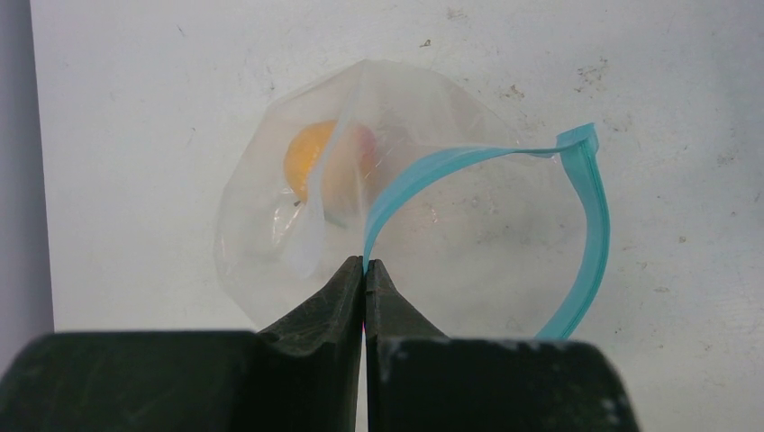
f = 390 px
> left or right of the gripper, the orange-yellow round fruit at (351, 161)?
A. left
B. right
A
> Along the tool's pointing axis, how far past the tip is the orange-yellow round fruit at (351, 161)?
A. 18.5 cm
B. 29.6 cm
A
